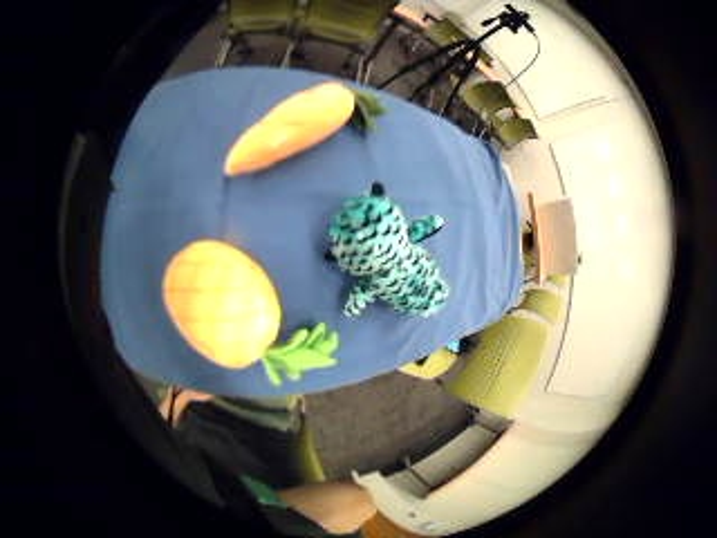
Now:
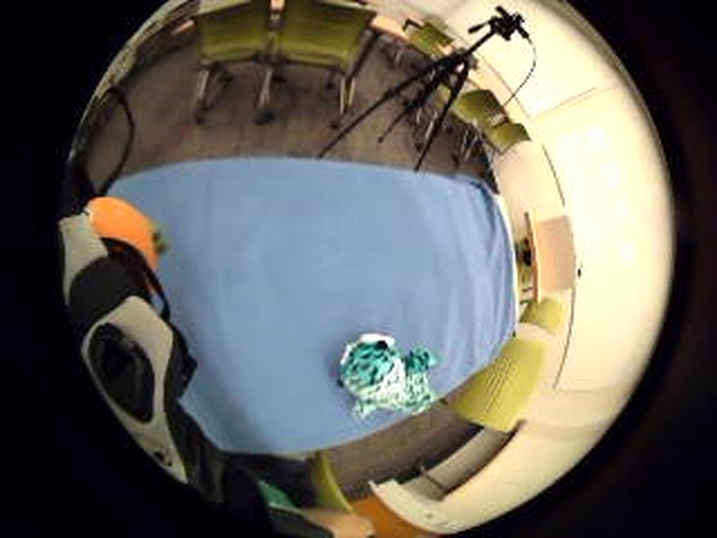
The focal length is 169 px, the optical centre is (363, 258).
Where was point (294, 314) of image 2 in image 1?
[311, 179]
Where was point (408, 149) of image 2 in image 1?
hidden
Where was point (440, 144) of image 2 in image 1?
hidden
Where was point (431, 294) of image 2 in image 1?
[445, 209]
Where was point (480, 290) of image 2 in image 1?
[490, 230]
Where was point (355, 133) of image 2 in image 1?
hidden
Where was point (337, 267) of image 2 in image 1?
[358, 151]
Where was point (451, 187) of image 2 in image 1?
[460, 134]
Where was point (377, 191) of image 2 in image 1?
[396, 112]
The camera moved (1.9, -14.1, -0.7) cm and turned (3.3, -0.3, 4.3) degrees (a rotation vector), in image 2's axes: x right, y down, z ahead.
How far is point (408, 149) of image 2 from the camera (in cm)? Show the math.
In image 1: hidden, so can't triangulate
Depth by eye ≈ 128.8 cm
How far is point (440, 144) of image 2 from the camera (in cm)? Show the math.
In image 1: hidden, so can't triangulate
Depth by eye ≈ 148.8 cm
